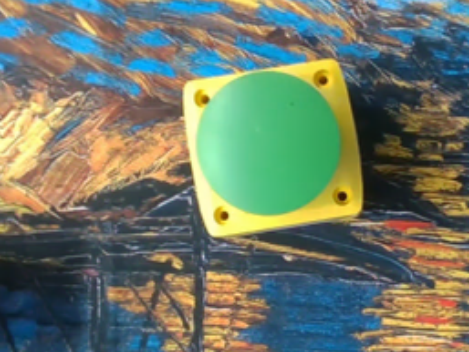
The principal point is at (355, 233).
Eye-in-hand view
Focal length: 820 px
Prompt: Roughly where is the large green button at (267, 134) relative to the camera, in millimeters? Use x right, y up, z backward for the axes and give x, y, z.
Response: (-36, 41, -339)

